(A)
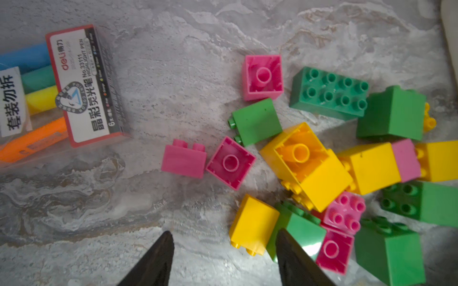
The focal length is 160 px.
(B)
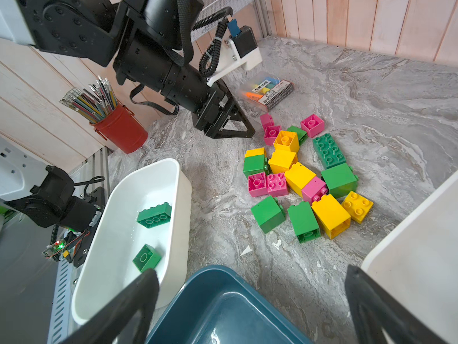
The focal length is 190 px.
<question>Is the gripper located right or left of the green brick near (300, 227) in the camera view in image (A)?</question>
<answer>Left.</answer>
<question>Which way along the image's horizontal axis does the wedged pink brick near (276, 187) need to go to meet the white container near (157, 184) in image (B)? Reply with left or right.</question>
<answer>Left.</answer>
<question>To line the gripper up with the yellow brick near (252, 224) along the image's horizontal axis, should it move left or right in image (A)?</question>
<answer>Right.</answer>
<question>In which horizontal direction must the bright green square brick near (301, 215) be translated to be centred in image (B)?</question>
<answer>Left.</answer>
